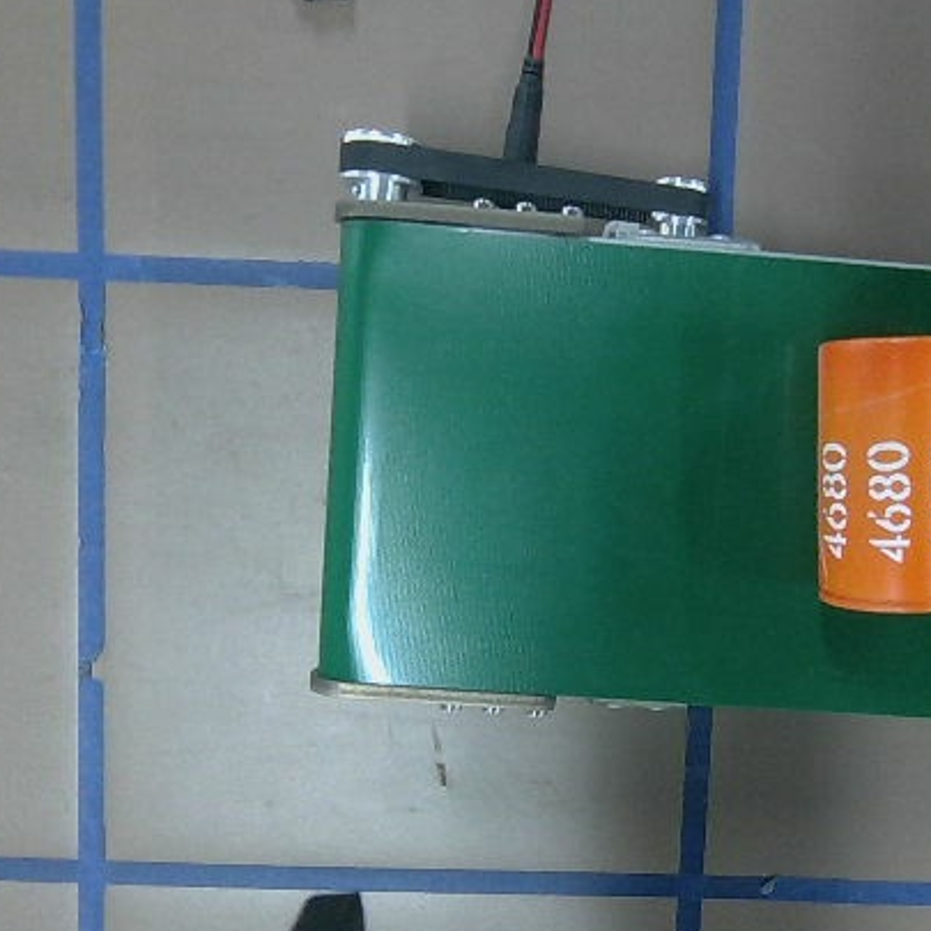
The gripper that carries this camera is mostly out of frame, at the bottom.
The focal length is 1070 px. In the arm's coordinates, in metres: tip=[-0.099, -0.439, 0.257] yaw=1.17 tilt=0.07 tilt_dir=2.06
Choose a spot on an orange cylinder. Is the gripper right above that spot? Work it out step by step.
Orange cylinder: at (897, 396)
Spot straight below the gripper: (617, 670)
Error right in the image ≈ 0.079 m
Error up in the image ≈ 0.085 m
Image right, in the arm's axes = (cos(yaw), sin(yaw)) = (cos(1.17), sin(1.17)) = (0.390, 0.921)
Image up, in the arm's axes = (-sin(yaw), cos(yaw)) = (-0.921, 0.390)
Move = error right × image right + error up × image up = 0.079 × (0.390, 0.921) + 0.085 × (-0.921, 0.390) = (-0.047, 0.106) m
Target = tip + move = (-0.099, -0.439) + (-0.047, 0.106) = (-0.146, -0.333) m
Length of the move = √((-0.047)² + 0.106²) = 0.116 m
Lined up (within 0.02 m)? 0.116 ≥ 0.02, so no
